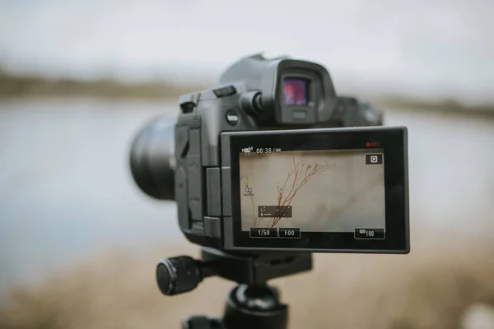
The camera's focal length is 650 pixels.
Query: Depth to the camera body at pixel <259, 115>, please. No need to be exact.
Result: approximately 344 millimetres
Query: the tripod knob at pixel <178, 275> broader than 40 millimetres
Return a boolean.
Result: false
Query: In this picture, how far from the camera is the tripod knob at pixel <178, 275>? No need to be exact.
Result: approximately 347 millimetres
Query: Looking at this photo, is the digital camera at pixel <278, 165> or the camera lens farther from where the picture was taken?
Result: the camera lens
